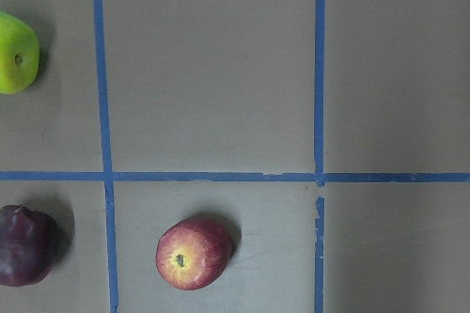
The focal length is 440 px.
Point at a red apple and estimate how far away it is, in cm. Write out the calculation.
Location: (193, 254)
Endpoints: (160, 275), (227, 231)
Apparent size = √((227 - 160)² + (275 - 231)²) = 80 px
Physical size ≈ 8.2 cm
Distance from the camera = focal length · physical size / apparent size = 440 · 8.2 / 80 = 45.1 cm
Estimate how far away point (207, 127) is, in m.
0.481
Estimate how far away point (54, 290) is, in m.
0.512
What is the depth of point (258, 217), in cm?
49.3
